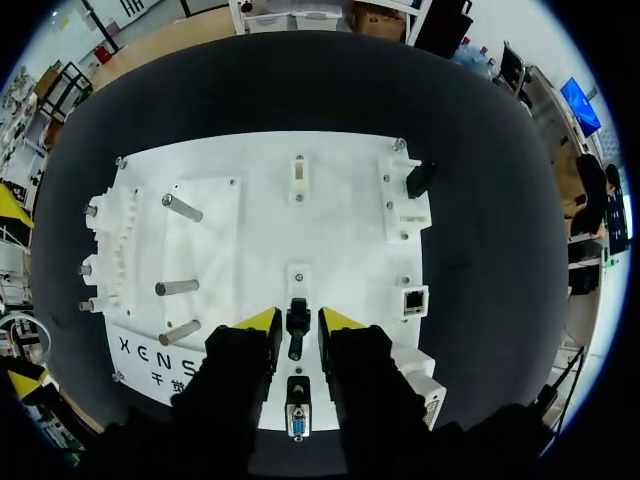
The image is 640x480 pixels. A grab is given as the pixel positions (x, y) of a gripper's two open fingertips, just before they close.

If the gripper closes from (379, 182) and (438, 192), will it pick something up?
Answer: Yes

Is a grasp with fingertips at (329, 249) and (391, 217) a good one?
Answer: No

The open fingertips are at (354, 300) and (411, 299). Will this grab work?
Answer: No

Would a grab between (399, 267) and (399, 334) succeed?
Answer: Yes

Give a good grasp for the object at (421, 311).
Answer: [[379, 305], [431, 296]]

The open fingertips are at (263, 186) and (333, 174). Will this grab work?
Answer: Yes

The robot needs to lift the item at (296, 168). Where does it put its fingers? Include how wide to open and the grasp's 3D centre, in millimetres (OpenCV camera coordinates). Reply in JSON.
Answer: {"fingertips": [[273, 182], [323, 176]], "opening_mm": 37, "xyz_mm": [-7, -40, 151]}

